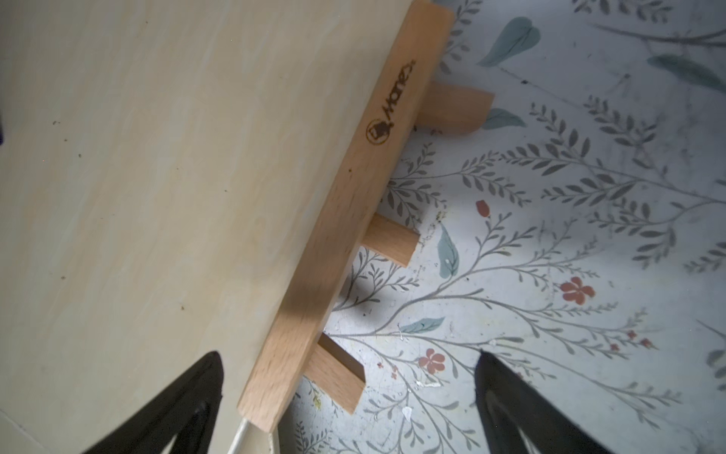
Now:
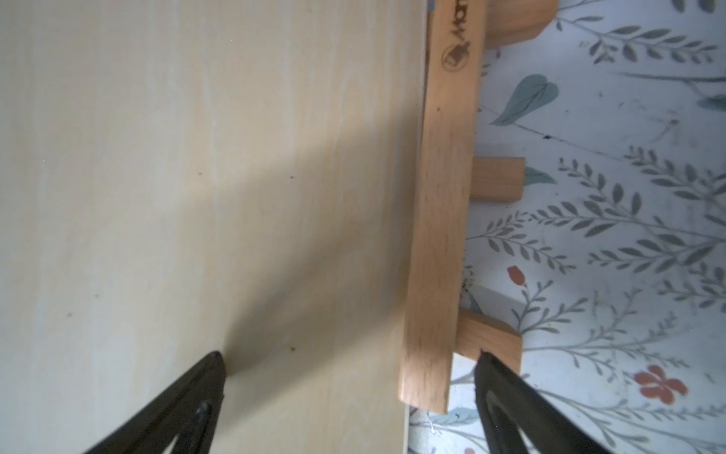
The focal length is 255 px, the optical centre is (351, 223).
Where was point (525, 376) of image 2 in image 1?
[480, 290]
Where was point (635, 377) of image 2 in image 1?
[561, 286]
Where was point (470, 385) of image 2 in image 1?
[435, 300]
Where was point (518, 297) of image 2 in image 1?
[482, 226]
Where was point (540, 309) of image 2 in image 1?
[498, 236]
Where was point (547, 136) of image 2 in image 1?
[524, 81]
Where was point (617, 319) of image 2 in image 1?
[556, 243]
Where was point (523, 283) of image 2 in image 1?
[487, 214]
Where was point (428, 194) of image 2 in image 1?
moved
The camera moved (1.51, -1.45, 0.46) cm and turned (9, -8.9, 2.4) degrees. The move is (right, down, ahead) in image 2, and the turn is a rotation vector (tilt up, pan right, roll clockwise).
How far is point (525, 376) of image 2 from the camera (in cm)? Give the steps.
Match in image 1: (480, 290)
Lens distortion: small, but non-square pixels can throw off triangulation
Depth ≈ 12.7 cm
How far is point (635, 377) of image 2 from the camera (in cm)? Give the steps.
Match in image 1: (561, 286)
Lens distortion: small, but non-square pixels can throw off triangulation
Depth ≈ 11.0 cm
